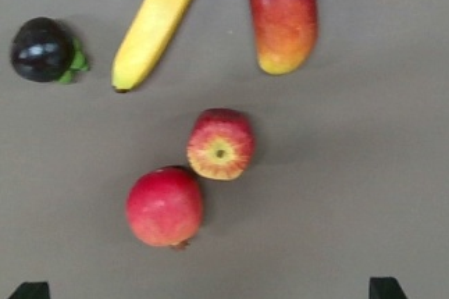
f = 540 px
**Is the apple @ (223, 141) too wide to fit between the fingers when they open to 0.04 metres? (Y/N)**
Y

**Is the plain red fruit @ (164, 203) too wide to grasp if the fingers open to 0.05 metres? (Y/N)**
Y

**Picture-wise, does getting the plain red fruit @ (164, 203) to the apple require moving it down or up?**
up

